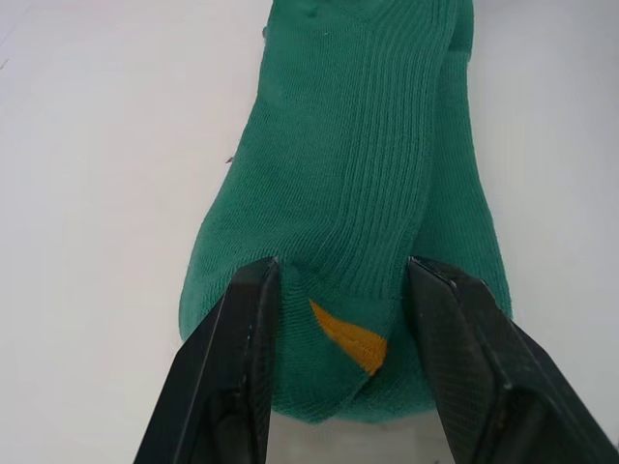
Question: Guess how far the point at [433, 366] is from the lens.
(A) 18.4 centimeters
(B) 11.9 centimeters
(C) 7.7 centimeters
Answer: (C)

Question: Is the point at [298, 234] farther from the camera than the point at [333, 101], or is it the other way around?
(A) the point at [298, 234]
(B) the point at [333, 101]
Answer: (B)

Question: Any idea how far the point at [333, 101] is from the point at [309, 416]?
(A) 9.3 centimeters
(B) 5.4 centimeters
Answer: (A)

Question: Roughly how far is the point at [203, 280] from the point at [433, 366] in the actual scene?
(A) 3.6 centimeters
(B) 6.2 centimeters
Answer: (B)

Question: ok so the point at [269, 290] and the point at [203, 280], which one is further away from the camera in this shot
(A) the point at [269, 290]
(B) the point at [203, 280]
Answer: (B)

